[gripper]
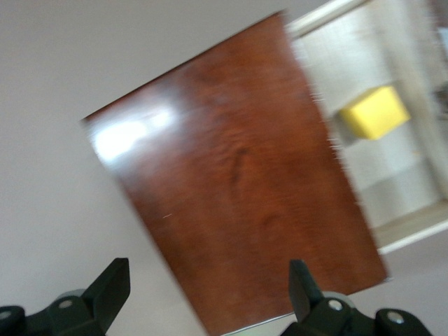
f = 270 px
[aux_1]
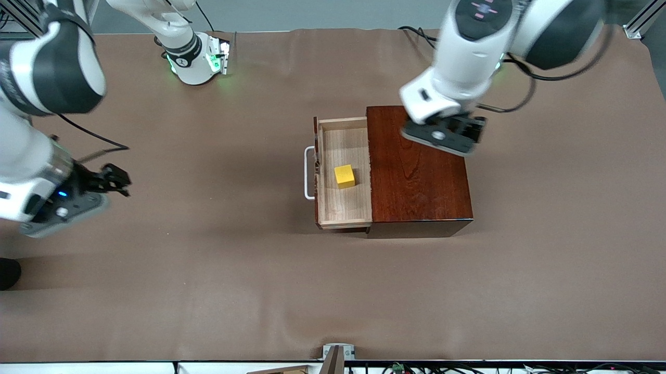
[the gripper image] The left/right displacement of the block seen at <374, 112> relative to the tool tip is 19.2 cm to the right.
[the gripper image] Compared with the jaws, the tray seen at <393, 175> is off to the right.
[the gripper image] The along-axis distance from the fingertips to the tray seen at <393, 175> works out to 23.3 cm.
